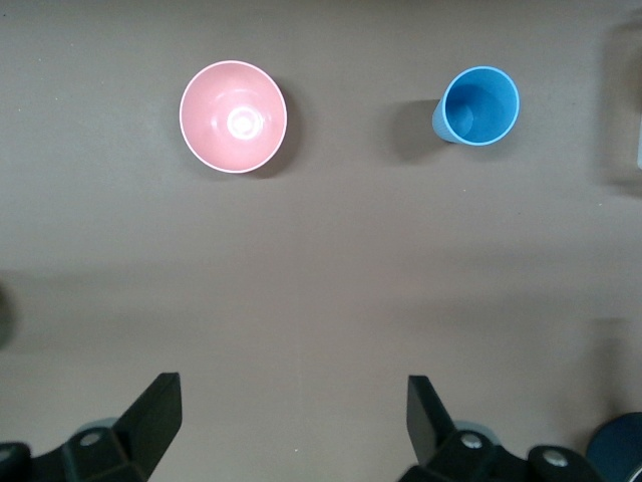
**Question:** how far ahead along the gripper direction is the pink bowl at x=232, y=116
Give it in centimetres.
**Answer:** 38.8 cm

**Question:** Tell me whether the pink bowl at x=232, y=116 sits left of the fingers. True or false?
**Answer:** true

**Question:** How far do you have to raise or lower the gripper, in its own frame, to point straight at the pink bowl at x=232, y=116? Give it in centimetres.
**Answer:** up by 18.7 cm

